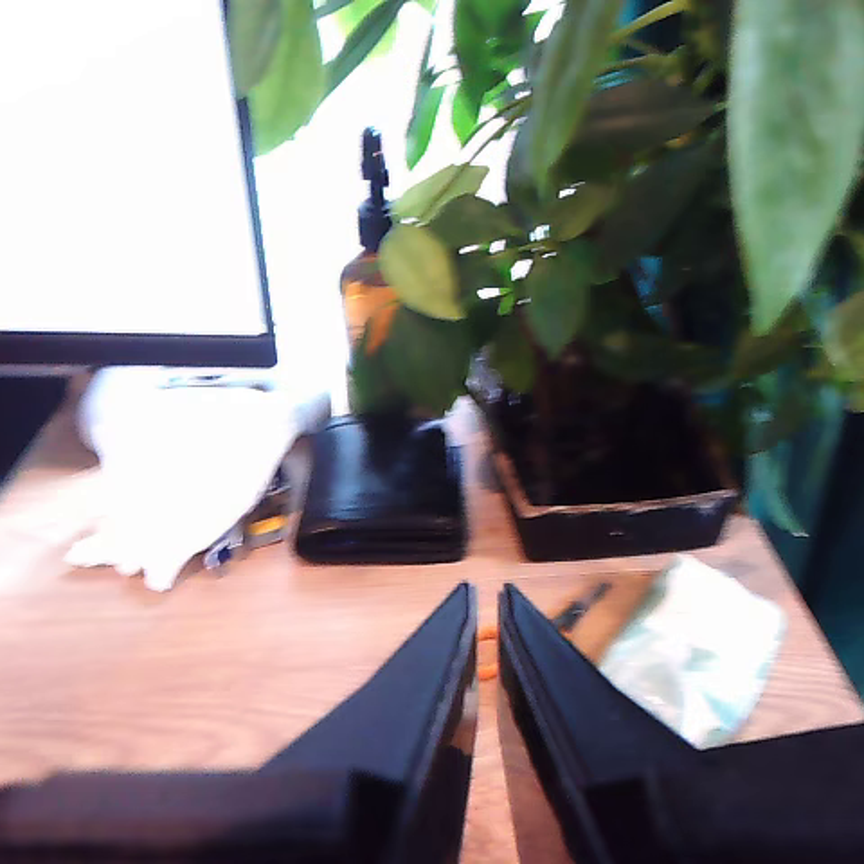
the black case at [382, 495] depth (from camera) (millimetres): 465
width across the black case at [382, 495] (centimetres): 8.8
